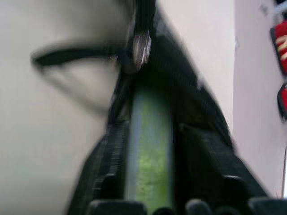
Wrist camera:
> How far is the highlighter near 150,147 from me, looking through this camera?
9.5 centimetres.
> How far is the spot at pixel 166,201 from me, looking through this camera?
8.4 centimetres.
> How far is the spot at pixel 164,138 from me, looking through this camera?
9.9 centimetres.
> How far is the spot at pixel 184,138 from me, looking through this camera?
9.6 centimetres.
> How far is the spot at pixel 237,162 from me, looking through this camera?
6.5 centimetres.
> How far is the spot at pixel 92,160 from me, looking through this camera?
6.5 centimetres.
